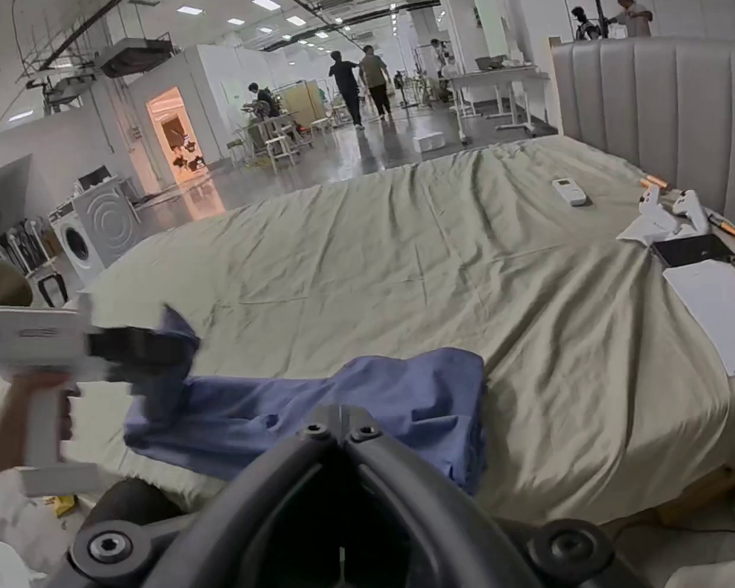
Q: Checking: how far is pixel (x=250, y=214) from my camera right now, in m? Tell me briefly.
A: About 1.16 m from the camera.
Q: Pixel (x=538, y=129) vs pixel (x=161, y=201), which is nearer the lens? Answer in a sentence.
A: Pixel (x=538, y=129) is nearer.
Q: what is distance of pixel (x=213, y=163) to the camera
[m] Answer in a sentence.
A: It's about 6.60 m away.
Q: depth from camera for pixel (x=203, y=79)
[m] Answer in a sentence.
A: It's 5.56 m away.
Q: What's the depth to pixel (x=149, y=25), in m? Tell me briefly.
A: Looks like 4.54 m.
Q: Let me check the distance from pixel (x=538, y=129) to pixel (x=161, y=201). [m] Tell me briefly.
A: Somewhere around 6.45 m.
